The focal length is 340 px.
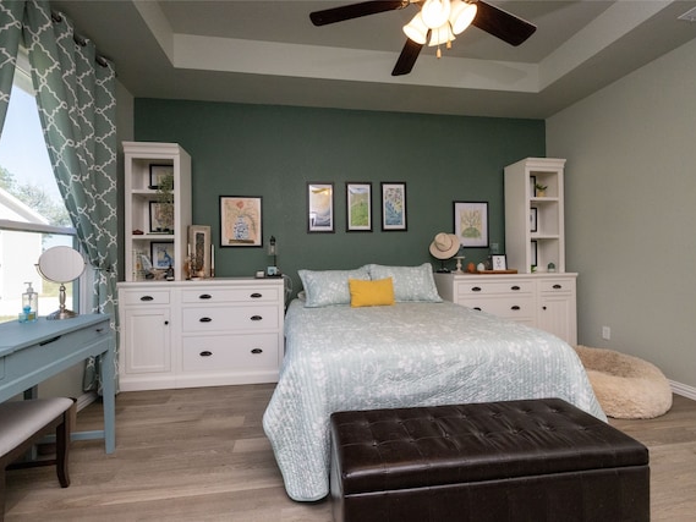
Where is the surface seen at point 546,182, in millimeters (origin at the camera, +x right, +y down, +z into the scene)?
(2187, -867, 3809)

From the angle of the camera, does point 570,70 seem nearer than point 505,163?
Yes

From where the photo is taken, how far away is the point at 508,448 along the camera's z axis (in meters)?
1.24

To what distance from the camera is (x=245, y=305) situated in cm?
292

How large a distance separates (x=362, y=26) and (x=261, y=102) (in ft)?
4.12

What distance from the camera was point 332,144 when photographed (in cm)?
355

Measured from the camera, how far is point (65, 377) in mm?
2247

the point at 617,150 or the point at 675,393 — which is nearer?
the point at 675,393

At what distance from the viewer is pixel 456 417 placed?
1.45 metres

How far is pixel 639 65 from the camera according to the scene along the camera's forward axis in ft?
9.47

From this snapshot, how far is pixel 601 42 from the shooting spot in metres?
2.66

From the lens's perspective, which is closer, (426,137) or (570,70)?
(570,70)

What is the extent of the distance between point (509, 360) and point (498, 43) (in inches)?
106

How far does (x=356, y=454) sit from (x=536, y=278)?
2.92 m

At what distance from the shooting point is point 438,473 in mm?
1161

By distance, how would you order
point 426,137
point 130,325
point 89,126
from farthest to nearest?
point 426,137, point 130,325, point 89,126

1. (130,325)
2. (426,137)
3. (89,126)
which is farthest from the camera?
(426,137)

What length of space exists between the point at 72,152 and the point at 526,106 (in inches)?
158

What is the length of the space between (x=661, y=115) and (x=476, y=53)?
5.13ft

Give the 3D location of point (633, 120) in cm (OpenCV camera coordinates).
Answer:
(248, -122, 301)

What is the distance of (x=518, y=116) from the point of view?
389cm

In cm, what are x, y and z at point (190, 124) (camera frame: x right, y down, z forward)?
(-156, -135, 332)

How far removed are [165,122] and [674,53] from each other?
434 centimetres
